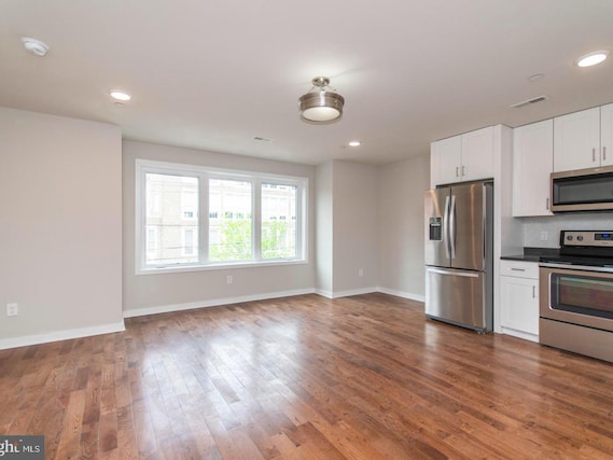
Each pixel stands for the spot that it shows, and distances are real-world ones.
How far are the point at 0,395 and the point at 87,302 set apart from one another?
1.46 m

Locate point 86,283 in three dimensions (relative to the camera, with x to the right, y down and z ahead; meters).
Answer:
(-2.58, 0.63, 3.83)

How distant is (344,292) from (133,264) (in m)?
3.49

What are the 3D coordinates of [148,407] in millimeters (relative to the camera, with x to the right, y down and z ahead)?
(-1110, 1248, 2277)

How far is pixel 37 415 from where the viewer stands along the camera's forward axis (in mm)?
2202

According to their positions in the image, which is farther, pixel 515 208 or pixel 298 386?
pixel 515 208

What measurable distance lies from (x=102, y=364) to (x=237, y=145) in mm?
3257

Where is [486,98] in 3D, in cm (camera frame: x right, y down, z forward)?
(174, -127, 303)

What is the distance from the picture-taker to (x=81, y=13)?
192 centimetres

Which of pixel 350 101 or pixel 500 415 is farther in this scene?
pixel 350 101

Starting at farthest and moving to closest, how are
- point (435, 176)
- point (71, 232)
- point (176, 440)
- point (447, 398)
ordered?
point (435, 176), point (71, 232), point (447, 398), point (176, 440)

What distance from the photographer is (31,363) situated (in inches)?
120

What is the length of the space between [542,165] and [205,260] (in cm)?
484

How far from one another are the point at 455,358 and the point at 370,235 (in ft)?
11.2

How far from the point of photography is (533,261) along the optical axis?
11.2ft

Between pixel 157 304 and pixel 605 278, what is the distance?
17.7 ft

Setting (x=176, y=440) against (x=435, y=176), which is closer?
(x=176, y=440)

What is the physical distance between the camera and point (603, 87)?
2.77 m

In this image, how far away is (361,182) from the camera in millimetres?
6149

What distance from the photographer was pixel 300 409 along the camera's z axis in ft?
7.30

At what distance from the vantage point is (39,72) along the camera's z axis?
105 inches

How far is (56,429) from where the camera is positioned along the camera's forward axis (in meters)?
2.04

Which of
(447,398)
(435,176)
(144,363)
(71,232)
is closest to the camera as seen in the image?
(447,398)
